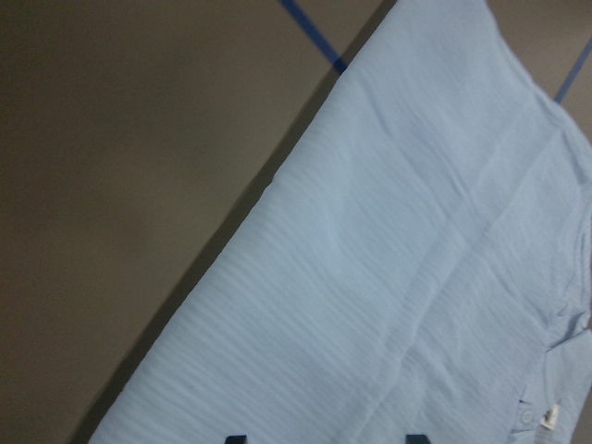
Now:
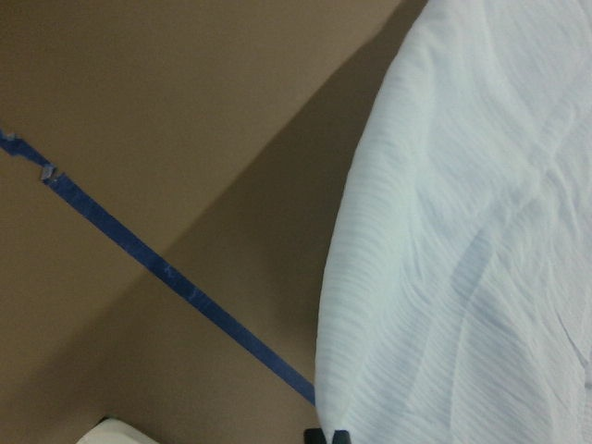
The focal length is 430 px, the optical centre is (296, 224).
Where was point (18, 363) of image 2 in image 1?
out of view
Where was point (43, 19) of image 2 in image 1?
out of view
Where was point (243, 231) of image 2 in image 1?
out of view
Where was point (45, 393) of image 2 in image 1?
out of view
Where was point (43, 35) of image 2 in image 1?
out of view
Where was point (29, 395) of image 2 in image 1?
out of view
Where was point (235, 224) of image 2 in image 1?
out of view
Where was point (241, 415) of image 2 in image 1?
out of view
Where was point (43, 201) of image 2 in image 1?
out of view
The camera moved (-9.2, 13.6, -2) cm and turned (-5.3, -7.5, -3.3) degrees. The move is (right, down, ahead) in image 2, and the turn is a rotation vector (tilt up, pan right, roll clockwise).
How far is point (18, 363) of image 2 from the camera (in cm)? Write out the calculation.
In image 1: out of view, so can't triangulate
Estimated depth ~ 22.6 cm
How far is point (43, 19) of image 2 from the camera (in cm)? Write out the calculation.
In image 1: out of view, so can't triangulate
Estimated depth ~ 21.5 cm
